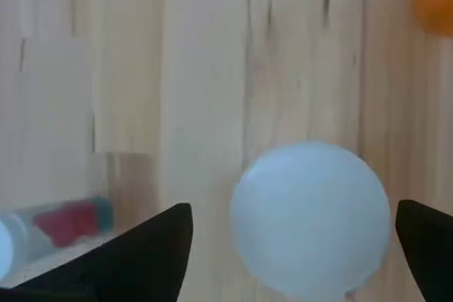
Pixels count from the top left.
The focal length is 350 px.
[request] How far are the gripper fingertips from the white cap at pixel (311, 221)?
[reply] 0.020 m
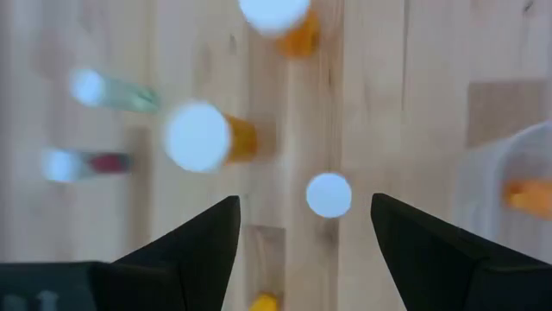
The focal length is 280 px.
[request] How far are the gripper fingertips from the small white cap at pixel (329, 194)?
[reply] 0.056 m
